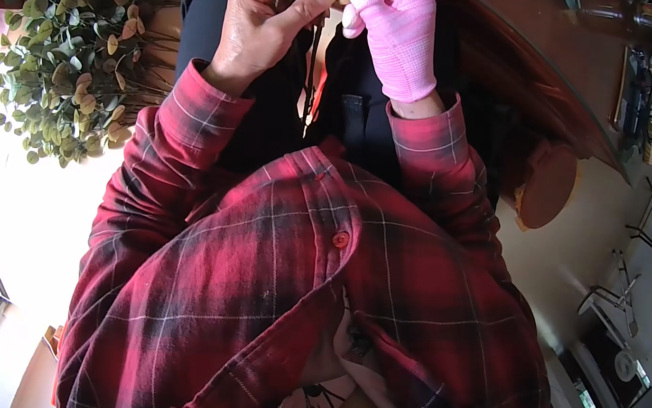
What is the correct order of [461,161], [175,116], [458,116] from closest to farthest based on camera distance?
[175,116] → [458,116] → [461,161]

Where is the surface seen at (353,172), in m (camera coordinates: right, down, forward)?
(0.026, -0.029, 0.273)

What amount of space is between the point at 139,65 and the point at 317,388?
2.519 ft

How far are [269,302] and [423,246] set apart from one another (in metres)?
0.111

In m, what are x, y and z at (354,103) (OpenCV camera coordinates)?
(0.032, -0.108, 0.303)

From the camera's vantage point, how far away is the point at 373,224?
207mm

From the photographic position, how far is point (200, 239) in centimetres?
18.6

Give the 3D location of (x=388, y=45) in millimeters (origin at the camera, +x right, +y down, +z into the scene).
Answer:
(52, -121, 199)

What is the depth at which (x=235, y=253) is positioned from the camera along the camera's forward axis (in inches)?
6.76

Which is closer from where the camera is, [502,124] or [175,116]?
[175,116]

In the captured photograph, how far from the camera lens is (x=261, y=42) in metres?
0.195

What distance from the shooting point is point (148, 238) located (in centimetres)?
22.5

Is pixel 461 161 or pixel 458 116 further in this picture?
pixel 461 161

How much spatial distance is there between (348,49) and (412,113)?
108mm

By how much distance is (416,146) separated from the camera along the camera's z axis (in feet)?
0.880

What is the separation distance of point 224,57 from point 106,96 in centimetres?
58.4

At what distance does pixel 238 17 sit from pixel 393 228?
199mm

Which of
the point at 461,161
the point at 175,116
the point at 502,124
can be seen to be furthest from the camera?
the point at 502,124

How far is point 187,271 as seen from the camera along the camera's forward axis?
0.166 metres

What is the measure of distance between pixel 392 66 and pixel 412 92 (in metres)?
0.030

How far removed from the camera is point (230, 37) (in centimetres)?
19.5

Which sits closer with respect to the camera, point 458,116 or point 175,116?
point 175,116

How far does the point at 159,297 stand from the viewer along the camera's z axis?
0.152 meters
